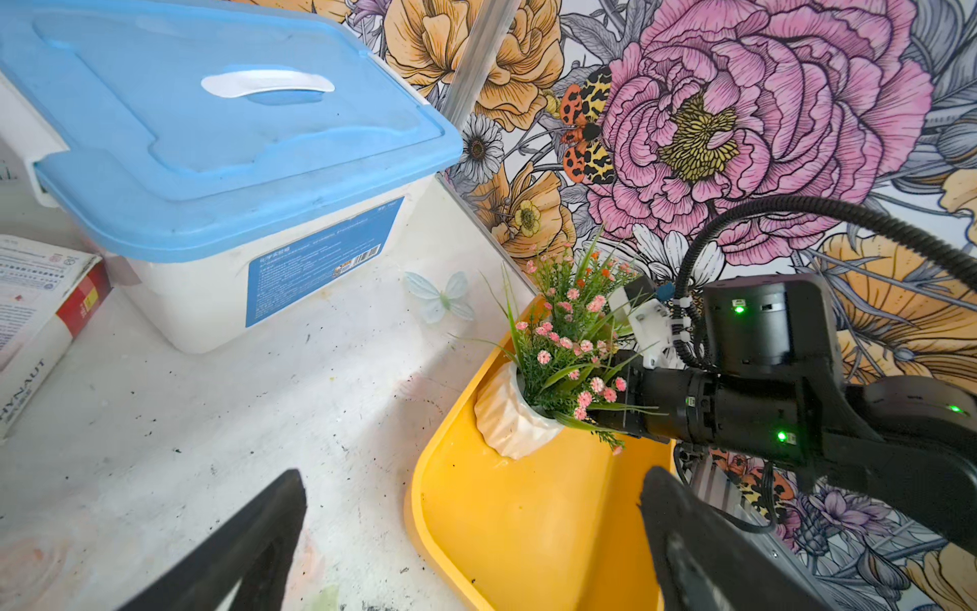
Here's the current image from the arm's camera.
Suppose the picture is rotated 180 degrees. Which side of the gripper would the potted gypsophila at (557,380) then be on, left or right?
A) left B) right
A)

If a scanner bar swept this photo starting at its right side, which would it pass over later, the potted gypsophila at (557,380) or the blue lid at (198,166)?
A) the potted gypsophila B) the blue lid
B)

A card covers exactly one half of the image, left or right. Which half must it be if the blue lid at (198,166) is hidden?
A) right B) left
B)

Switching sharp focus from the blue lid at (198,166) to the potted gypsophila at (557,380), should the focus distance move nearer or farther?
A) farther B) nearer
A)

